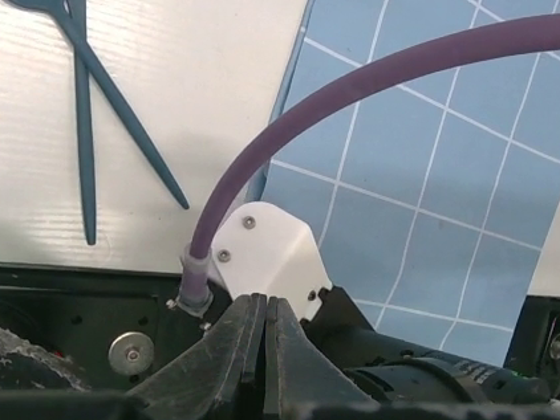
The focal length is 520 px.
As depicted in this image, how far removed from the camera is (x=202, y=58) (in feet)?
1.07

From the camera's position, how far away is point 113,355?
1.069ft

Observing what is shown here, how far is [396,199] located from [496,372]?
0.713 feet

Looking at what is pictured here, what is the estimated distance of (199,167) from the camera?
33.8 centimetres

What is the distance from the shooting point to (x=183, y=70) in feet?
1.06

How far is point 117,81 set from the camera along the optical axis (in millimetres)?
305

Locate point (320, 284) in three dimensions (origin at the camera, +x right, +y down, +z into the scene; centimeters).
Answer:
(2.0, 3.7, 26.2)

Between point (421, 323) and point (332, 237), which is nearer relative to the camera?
point (332, 237)

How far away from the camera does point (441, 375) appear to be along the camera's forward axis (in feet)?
0.66

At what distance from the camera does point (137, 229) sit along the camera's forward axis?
32.6cm

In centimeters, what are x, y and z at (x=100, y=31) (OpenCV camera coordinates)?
(-10.0, -9.9, 29.6)

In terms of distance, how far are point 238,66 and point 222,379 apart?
0.915 feet

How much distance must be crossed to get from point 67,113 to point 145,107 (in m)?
0.04

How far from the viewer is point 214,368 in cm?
8.9

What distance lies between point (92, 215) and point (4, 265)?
2.18 inches

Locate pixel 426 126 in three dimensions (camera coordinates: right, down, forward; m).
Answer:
(0.113, -0.064, 0.411)

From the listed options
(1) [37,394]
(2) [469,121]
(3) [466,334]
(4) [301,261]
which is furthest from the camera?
(3) [466,334]

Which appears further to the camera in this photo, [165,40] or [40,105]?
[165,40]

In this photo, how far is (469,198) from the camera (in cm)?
44.5

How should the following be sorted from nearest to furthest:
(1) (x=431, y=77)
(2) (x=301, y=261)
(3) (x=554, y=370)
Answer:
(2) (x=301, y=261) → (1) (x=431, y=77) → (3) (x=554, y=370)

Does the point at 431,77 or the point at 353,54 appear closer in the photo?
the point at 353,54

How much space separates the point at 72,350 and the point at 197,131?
6.07 inches

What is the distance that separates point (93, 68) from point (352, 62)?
0.17 meters
